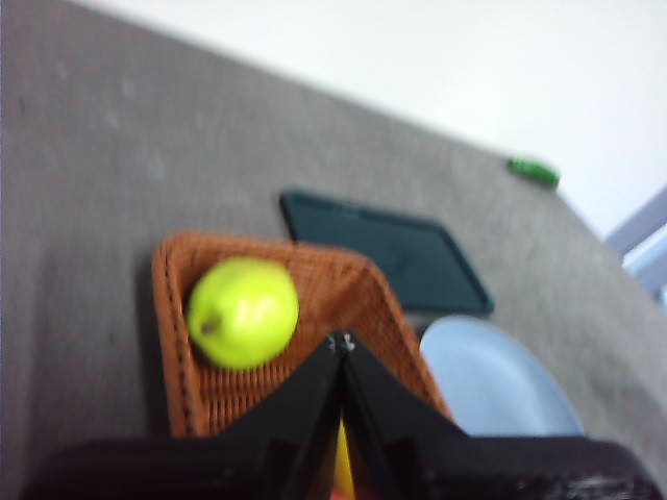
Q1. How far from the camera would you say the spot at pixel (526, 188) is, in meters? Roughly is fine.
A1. 1.05 m.

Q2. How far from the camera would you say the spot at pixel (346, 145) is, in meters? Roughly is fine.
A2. 0.72 m.

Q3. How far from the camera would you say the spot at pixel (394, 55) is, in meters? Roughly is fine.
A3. 0.84 m.

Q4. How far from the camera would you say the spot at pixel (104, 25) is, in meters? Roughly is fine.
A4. 0.59 m.

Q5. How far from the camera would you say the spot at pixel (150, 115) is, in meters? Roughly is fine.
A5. 0.51 m.

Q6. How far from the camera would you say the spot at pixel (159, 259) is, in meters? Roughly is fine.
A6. 0.30 m.

